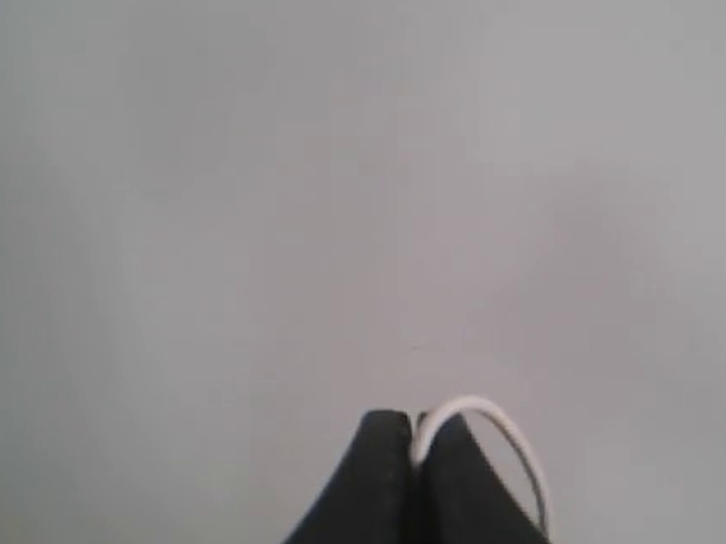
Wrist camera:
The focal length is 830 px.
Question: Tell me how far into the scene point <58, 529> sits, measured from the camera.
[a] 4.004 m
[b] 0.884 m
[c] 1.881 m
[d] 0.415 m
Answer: b

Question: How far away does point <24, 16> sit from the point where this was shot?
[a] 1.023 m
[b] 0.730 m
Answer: b

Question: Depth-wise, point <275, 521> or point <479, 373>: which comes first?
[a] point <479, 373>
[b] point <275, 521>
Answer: a

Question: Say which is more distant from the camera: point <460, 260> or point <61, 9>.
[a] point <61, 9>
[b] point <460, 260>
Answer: a

